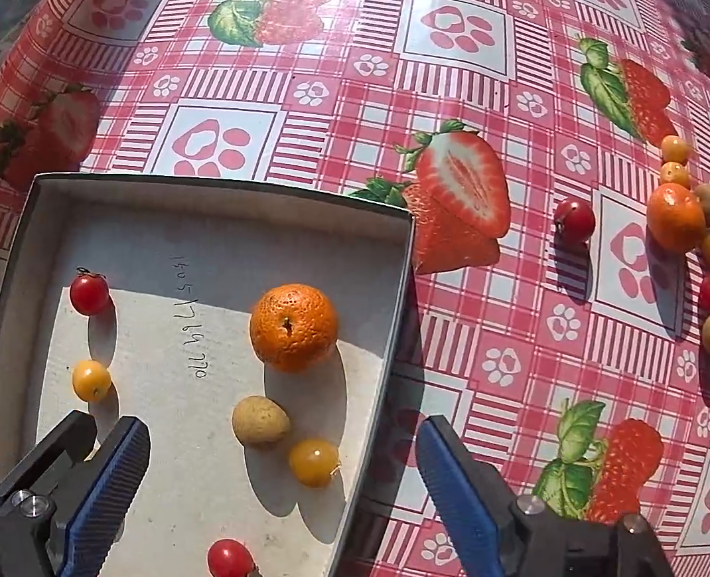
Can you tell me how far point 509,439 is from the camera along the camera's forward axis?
0.178 m

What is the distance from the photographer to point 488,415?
0.593 ft

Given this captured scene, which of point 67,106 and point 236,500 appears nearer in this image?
point 236,500

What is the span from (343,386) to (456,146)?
0.135m

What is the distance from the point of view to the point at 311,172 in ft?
0.673

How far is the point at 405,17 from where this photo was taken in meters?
0.224

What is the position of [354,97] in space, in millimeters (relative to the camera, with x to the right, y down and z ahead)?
(3, -107, 213)

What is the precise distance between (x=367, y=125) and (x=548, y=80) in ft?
0.407

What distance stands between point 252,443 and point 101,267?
0.130 meters

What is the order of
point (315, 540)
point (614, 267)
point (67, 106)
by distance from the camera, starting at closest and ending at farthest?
point (315, 540), point (614, 267), point (67, 106)

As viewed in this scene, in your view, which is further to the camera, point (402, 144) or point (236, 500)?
point (402, 144)

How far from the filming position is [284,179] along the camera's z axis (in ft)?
0.672

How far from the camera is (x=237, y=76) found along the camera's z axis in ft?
0.722

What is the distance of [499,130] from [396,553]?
0.225 meters

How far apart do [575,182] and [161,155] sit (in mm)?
237

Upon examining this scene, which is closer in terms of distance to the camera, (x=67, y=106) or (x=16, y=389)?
(x=16, y=389)

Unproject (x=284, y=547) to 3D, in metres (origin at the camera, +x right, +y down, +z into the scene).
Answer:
(-0.029, 0.126, 0.168)

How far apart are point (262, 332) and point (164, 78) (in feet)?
0.625

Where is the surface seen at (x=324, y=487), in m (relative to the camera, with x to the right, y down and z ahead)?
(-0.012, 0.092, 0.174)

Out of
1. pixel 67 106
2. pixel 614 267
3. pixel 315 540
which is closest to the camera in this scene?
pixel 315 540

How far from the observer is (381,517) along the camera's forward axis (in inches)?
6.84

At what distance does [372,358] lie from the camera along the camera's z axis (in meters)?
0.184

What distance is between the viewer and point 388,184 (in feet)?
0.666
